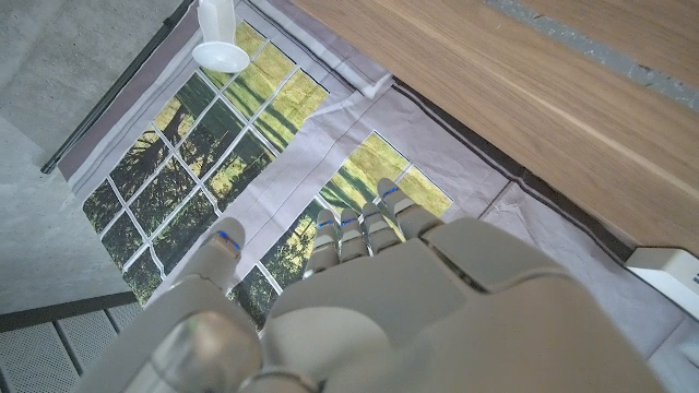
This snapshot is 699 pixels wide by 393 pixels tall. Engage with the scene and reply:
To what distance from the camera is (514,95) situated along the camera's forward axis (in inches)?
15.22

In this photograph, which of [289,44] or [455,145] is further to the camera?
[289,44]

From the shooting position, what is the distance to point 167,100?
2.429ft

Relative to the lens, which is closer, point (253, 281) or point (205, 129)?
point (253, 281)

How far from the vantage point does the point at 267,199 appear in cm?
59.7

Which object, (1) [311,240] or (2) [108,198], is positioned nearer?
(1) [311,240]

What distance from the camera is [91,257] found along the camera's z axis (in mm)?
1147

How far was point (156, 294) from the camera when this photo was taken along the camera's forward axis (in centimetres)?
60.3

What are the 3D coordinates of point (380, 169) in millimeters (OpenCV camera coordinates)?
(82, -67, 550)

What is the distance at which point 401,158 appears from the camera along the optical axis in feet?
1.807

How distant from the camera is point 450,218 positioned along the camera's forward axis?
505mm

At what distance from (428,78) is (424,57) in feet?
0.158

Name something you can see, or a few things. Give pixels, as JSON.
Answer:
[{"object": "white power strip", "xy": [668, 271]}]

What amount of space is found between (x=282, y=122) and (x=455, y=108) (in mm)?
416

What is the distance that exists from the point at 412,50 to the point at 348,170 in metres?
0.256

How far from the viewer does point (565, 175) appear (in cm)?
44.1

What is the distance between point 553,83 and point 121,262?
3.213 ft

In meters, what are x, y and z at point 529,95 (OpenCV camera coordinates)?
(0.279, -0.147, 0.368)
